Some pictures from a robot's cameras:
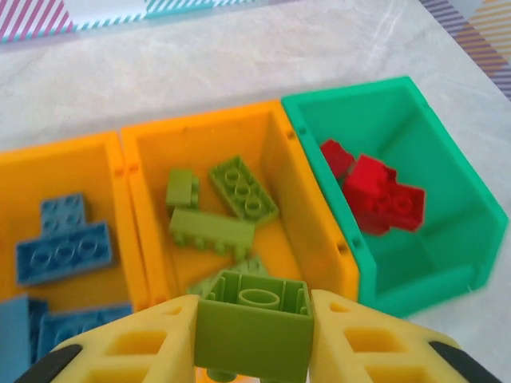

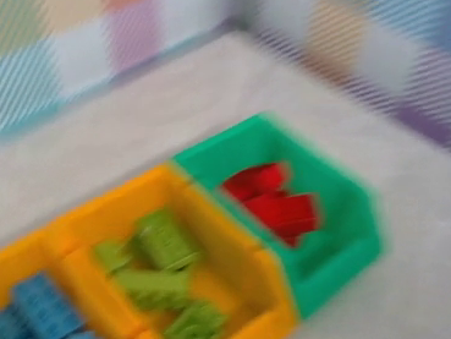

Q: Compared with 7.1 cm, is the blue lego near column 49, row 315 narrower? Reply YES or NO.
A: YES
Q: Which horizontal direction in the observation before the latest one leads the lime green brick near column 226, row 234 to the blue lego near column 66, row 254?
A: left
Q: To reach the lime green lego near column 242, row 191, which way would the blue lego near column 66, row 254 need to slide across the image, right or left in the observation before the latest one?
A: right
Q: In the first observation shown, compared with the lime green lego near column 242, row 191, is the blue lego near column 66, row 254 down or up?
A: down
